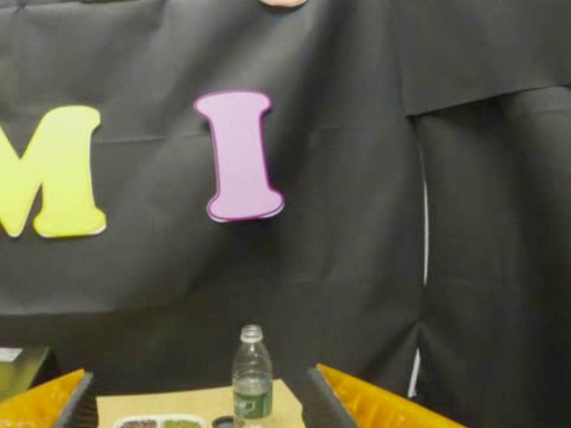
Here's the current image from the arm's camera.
The camera's distance to the spot at (246,54) comes out to 88 cm.
The camera sees the spot at (263,361) at a depth of 56 cm.
Of the spot at (379,119) and the spot at (106,34), the one in front from the camera's view is the spot at (106,34).
The spot at (7,3) has a depth from the camera of 69 cm.
Relative to the camera, the spot at (459,24) sits at a depth of 75 cm.
The camera is separated from the spot at (216,100) by 84 cm.
